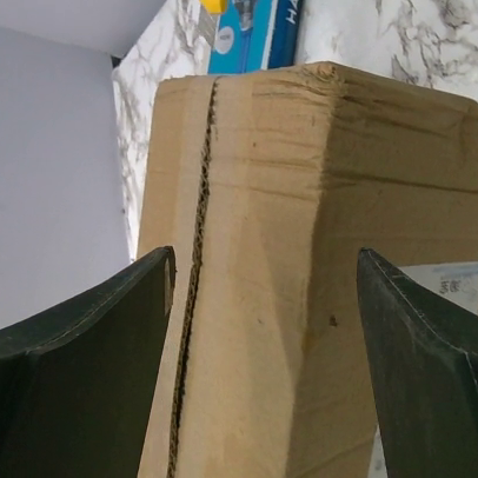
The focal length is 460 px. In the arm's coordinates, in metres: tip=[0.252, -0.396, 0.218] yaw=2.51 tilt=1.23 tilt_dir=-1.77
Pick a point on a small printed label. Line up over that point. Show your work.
Small printed label: pixel (458, 280)
Spot straight below the gripper: (305, 259)
Gap right in the image ≈ 0.003 m
Gap up in the image ≈ -0.009 m
Image right, in the arm's axes = (cos(yaw), sin(yaw)) = (cos(2.51), sin(2.51)) = (-0.807, 0.590)
Image up, in the arm's axes = (-sin(yaw), cos(yaw)) = (-0.590, -0.807)
Move = gap right × image right + gap up × image up = 0.003 × (-0.807, 0.590) + (-0.009) × (-0.590, -0.807) = (0.003, 0.009) m
Goal = tip + move = (0.252, -0.396) + (0.003, 0.009) = (0.255, -0.387) m
Distance to move = √(0.003² + 0.009²) = 0.009 m
Lined up already (within 0.02 m)? 0.009 < 0.02, so yes
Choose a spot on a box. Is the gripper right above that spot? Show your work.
Box: pixel (285, 171)
Spot straight below the gripper: (305, 259)
Gap right in the image ≈ -0.009 m
Gap up in the image ≈ 0.032 m
Image right, in the arm's axes = (cos(yaw), sin(yaw)) = (cos(2.51), sin(2.51)) = (-0.807, 0.590)
Image up, in the arm's axes = (-sin(yaw), cos(yaw)) = (-0.590, -0.807)
Move = gap right × image right + gap up × image up = -0.009 × (-0.807, 0.590) + 0.032 × (-0.590, -0.807) = (-0.012, -0.031) m
Goal = tip + move = (0.252, -0.396) + (-0.012, -0.031) = (0.240, -0.427) m
Distance to move = √((-0.012)² + (-0.031)²) = 0.033 m
Lined up (within 0.02 m)? 0.033 ≥ 0.02, so no
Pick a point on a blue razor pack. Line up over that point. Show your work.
Blue razor pack: pixel (256, 31)
Spot straight below the gripper: (305, 259)
Gap right in the image ≈ -0.213 m
Gap up in the image ≈ 0.222 m
Image right, in the arm's axes = (cos(yaw), sin(yaw)) = (cos(2.51), sin(2.51)) = (-0.807, 0.590)
Image up, in the arm's axes = (-sin(yaw), cos(yaw)) = (-0.590, -0.807)
Move = gap right × image right + gap up × image up = -0.213 × (-0.807, 0.590) + 0.222 × (-0.590, -0.807) = (0.041, -0.305) m
Goal = tip + move = (0.252, -0.396) + (0.041, -0.305) = (0.293, -0.701) m
Distance to move = √(0.041² + (-0.305)²) = 0.308 m
Lined up already (within 0.02 m)? 0.308 ≥ 0.02, so no
